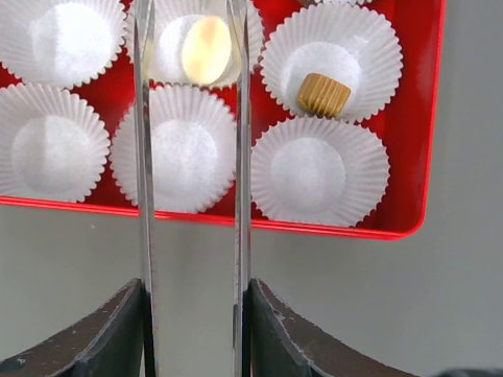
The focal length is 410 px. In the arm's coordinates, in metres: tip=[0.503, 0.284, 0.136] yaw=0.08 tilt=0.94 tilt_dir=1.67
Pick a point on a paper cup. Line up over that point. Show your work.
Paper cup: pixel (167, 40)
Going straight down, the gripper lands at: (202, 275)
Offset right in the image ≈ -0.020 m
Offset up in the image ≈ 0.139 m
Image right, in the arm's axes = (cos(yaw), sin(yaw)) = (cos(0.08), sin(0.08)) = (0.997, 0.080)
Image up, in the arm's axes = (-sin(yaw), cos(yaw)) = (-0.080, 0.997)
Move = offset right × image right + offset up × image up = -0.020 × (0.997, 0.080) + 0.139 × (-0.080, 0.997) = (-0.031, 0.137) m
New position = tip + move = (0.503, 0.284) + (-0.031, 0.137) = (0.472, 0.421) m
Distance to move = √((-0.031)² + 0.137²) = 0.140 m
Lined up to begin with (within 0.02 m)? 0.140 ≥ 0.02, so no
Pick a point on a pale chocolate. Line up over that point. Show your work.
Pale chocolate: pixel (207, 51)
Going straight down, the gripper lands at: (202, 275)
Offset right in the image ≈ 0.003 m
Offset up in the image ≈ 0.131 m
Image right, in the arm's axes = (cos(yaw), sin(yaw)) = (cos(0.08), sin(0.08)) = (0.997, 0.080)
Image up, in the arm's axes = (-sin(yaw), cos(yaw)) = (-0.080, 0.997)
Move = offset right × image right + offset up × image up = 0.003 × (0.997, 0.080) + 0.131 × (-0.080, 0.997) = (-0.007, 0.131) m
New position = tip + move = (0.503, 0.284) + (-0.007, 0.131) = (0.496, 0.415) m
Distance to move = √((-0.007)² + 0.131²) = 0.131 m
Lined up to begin with (within 0.02 m)? 0.131 ≥ 0.02, so no
